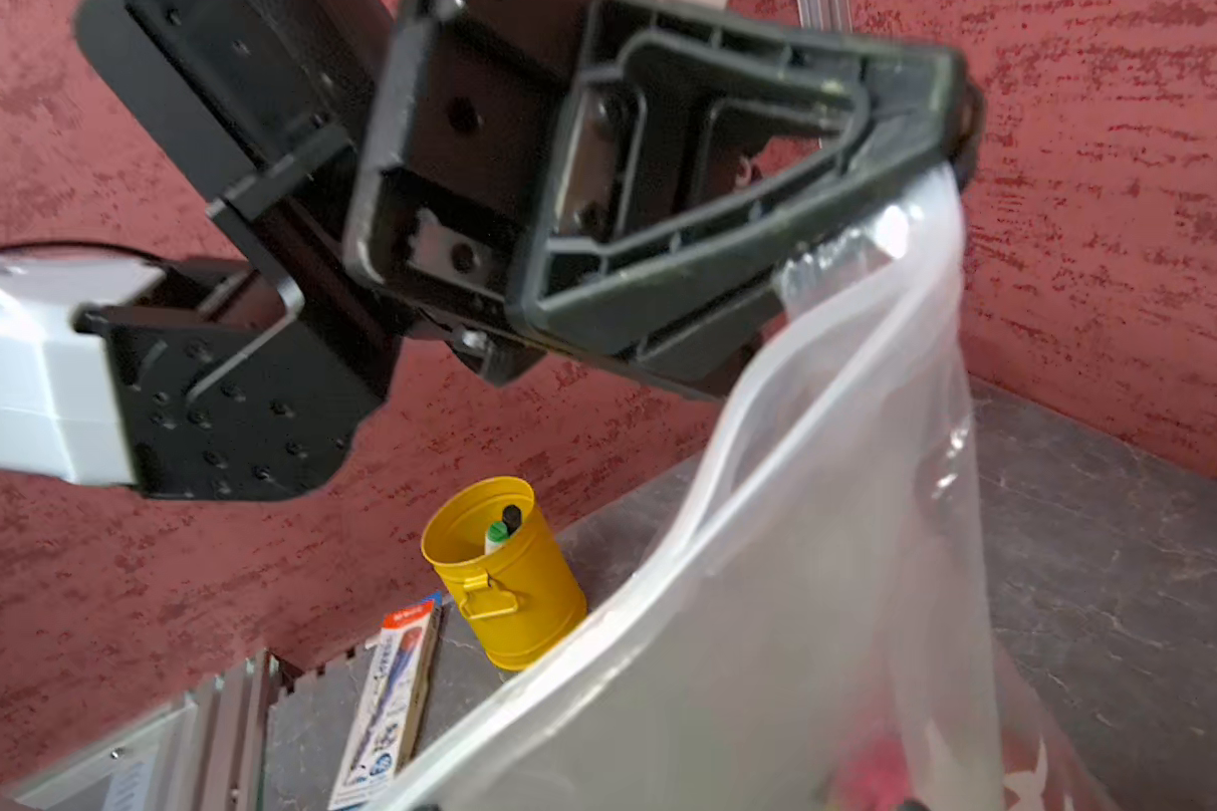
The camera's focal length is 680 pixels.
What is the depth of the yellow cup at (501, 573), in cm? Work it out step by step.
Actual span ≈ 8.4 cm
Edge pixels: (456, 602), (556, 540)
Span in the image = sqrt((556 - 456)^2 + (602 - 540)^2) = 118 px
Distance from the camera = focal length * actual span / span in the image = 680 * 8.4 / 118 = 48.4 cm
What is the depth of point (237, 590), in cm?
63.7
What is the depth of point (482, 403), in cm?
66.3
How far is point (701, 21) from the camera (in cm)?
12.3
